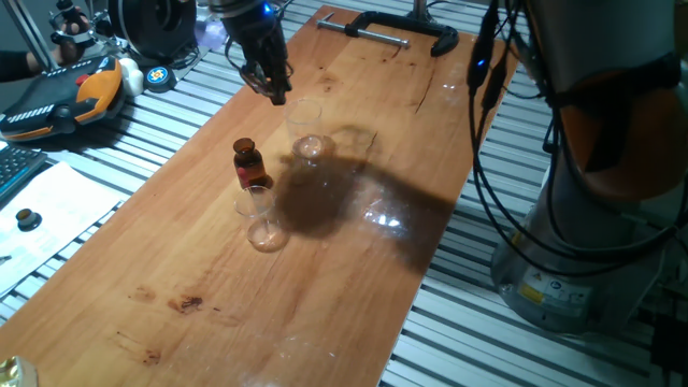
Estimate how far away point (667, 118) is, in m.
0.449
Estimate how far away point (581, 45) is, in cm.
46.0
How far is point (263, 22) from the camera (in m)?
0.713
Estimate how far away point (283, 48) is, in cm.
81.7
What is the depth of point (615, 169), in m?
0.480
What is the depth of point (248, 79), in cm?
74.2
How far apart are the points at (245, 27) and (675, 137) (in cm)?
54.4
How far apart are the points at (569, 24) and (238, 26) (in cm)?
44.4
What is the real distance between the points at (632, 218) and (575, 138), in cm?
10.2
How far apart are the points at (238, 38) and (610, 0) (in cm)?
48.7
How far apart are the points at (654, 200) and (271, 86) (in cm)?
54.5
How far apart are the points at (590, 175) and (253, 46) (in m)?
0.490
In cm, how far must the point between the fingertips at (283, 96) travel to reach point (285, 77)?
3.0
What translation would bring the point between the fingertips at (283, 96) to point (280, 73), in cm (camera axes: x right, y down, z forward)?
-0.4, -3.6, -1.1
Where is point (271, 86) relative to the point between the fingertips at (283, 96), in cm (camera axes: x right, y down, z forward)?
-1.2, -0.5, -5.5
